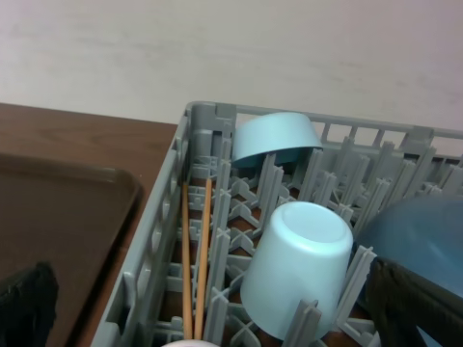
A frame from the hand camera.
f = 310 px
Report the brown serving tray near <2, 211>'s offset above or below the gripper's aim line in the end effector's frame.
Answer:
119 millimetres down
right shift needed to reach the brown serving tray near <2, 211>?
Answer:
nope
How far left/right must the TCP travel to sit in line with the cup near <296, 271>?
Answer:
60 millimetres to the right
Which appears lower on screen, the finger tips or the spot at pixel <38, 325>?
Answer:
the spot at pixel <38, 325>
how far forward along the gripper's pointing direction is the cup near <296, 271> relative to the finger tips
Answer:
88 millimetres
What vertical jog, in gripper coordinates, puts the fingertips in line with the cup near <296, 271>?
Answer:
74 millimetres down
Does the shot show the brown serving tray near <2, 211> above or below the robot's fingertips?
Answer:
above
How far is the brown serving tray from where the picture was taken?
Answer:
358 millimetres
